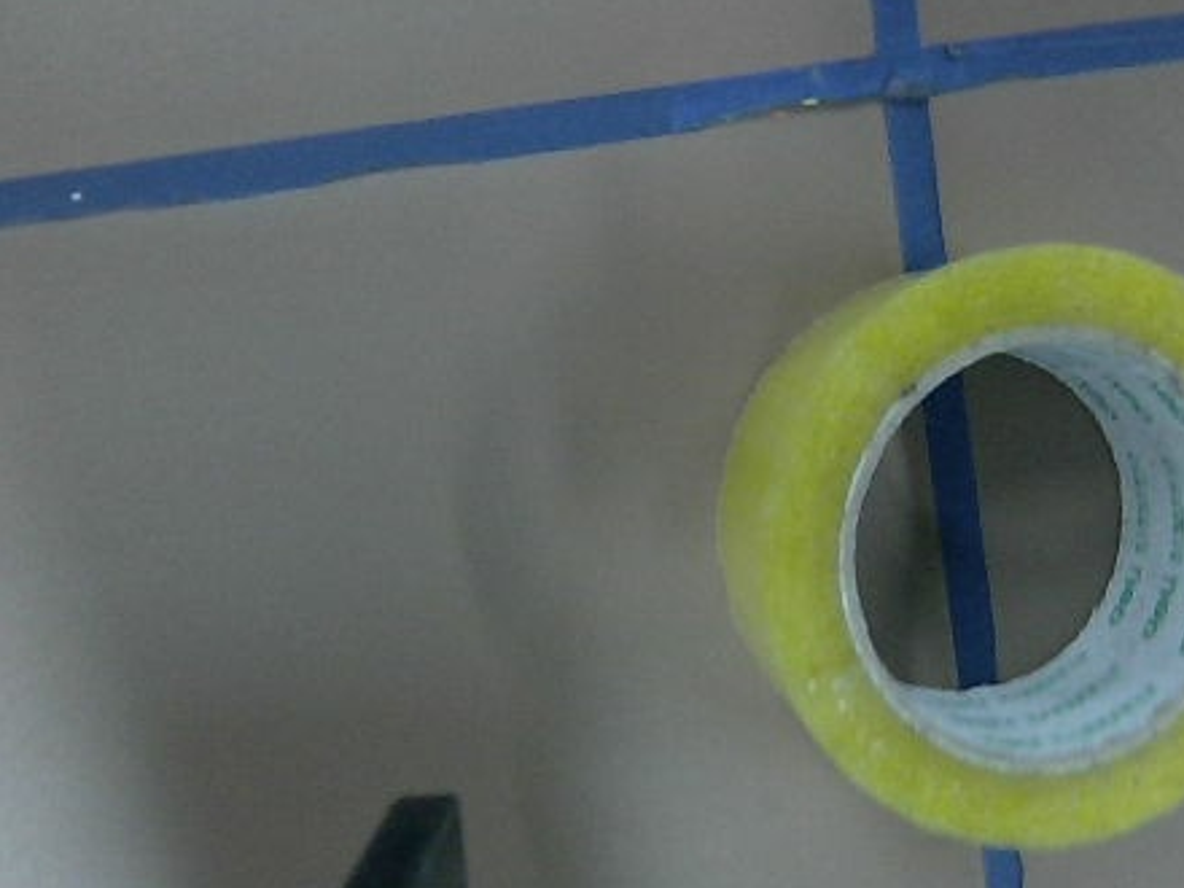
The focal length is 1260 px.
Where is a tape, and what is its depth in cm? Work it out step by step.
Pixel: (1069, 754)
Edge pixels: (957, 264), (1100, 838)
Size in pixels = √((1100 − 957)² + (838 − 264)²) = 592 px
Physical size ≈ 11.0 cm
Distance from the camera = focal length × physical size / size in pixels = 1260 × 11.0 / 592 = 23.4 cm
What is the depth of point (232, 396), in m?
0.25
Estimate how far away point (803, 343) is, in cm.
25.4
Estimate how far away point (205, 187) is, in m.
0.25
